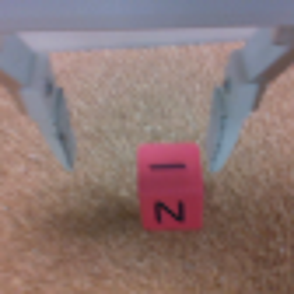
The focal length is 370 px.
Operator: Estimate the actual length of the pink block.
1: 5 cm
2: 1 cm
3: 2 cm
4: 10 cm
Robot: 1: 5 cm
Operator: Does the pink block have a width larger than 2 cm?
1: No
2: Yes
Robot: 2: Yes
